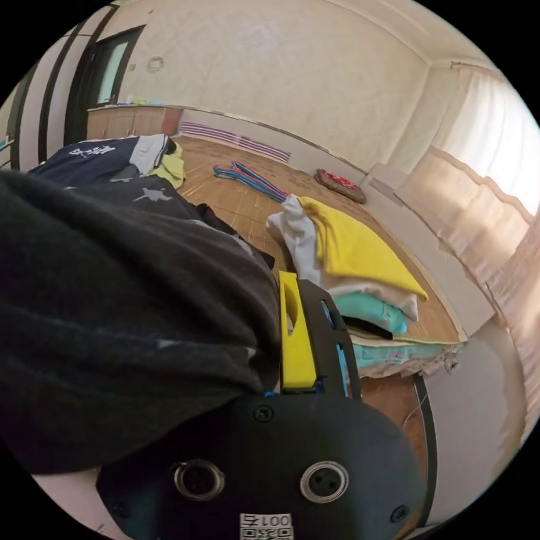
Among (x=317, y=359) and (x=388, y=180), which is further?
(x=388, y=180)

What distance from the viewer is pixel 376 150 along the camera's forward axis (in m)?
1.598

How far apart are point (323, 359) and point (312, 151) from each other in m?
2.136

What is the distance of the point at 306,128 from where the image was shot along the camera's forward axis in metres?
1.508

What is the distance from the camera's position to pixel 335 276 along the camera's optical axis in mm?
209

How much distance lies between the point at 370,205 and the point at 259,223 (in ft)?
5.519

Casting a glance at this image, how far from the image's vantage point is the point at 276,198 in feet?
2.190

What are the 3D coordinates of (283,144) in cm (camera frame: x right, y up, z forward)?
(15.9, 135.0, 161.9)

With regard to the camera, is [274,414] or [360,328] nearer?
[274,414]

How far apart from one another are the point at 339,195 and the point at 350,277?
1.595 meters

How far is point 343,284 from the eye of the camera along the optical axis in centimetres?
21.2

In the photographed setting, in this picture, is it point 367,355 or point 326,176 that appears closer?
point 367,355

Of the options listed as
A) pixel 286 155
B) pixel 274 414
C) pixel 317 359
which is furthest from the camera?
pixel 286 155

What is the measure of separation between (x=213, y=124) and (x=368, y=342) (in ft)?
7.156

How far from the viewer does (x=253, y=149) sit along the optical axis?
1.635 metres

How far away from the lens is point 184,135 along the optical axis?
1.462 metres

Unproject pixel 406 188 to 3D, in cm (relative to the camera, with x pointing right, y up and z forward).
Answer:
(126.0, 75.3, 123.5)

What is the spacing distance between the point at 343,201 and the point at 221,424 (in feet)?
5.162

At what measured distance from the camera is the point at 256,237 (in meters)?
0.398

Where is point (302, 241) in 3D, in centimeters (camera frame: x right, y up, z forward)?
(5.2, 4.5, 27.1)

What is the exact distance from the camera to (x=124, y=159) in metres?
0.354

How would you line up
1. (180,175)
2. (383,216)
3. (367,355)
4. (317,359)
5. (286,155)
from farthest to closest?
(286,155) → (383,216) → (180,175) → (367,355) → (317,359)

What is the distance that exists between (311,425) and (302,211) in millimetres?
318
